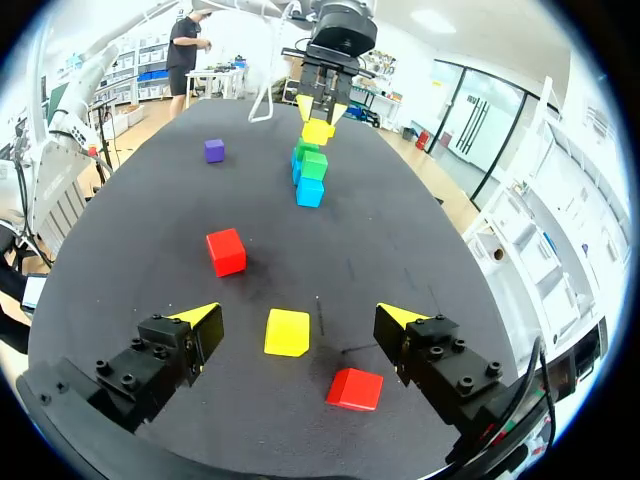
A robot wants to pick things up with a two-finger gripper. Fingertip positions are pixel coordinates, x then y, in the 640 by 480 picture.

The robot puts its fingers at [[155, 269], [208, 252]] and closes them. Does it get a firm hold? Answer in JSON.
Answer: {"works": false, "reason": "finger_hits_object"}

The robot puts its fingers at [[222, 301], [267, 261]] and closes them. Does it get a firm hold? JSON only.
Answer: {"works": false, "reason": "slips"}

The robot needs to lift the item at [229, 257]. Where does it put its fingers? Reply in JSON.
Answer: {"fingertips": [[201, 266], [250, 251]]}

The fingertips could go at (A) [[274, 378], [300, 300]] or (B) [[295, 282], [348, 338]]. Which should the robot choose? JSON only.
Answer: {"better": "A", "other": "misses"}

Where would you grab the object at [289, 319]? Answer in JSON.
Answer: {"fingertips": [[253, 333], [314, 340]]}

